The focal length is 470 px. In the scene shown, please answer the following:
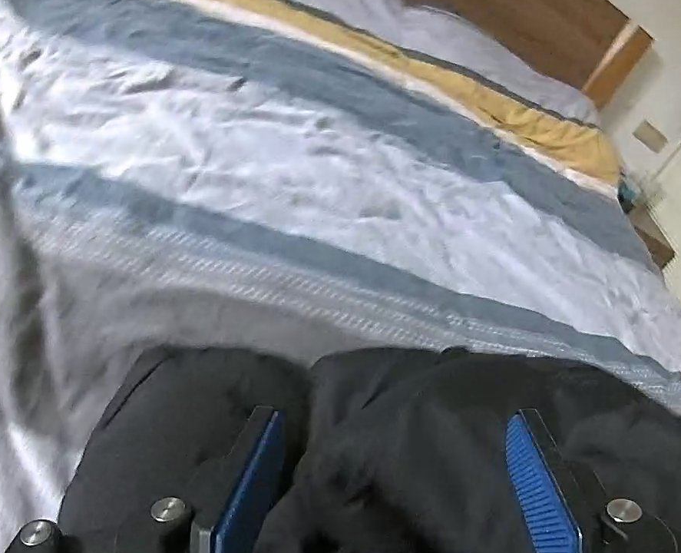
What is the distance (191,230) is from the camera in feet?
1.375

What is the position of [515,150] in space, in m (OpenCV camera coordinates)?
(0.410, -0.305, 1.043)

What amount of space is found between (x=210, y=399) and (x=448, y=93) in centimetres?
104.7

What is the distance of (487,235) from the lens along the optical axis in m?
0.650

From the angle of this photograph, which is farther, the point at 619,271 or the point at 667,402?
the point at 619,271

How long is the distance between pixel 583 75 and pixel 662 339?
112.4 cm

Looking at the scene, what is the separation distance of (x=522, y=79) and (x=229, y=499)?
1383 millimetres

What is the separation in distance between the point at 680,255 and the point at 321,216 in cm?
165.7

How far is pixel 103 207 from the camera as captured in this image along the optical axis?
387mm

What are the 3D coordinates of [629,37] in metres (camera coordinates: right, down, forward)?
(0.973, -0.855, 1.267)

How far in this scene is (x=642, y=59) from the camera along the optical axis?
136.8 centimetres

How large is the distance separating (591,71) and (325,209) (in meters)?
1.402

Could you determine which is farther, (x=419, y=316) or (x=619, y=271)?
(x=619, y=271)

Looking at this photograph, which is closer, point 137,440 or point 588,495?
point 588,495

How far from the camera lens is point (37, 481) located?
215 mm

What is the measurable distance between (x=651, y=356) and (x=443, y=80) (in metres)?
0.807

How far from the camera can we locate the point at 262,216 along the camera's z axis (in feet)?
1.561

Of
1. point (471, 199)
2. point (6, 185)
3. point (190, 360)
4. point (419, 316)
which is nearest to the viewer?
point (190, 360)

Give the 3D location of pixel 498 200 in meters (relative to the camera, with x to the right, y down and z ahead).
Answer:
(0.263, -0.129, 0.755)

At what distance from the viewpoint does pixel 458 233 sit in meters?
0.624

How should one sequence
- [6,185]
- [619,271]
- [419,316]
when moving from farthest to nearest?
[619,271] → [419,316] → [6,185]

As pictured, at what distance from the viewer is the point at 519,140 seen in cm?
113.4

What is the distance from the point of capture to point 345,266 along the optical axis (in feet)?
1.558
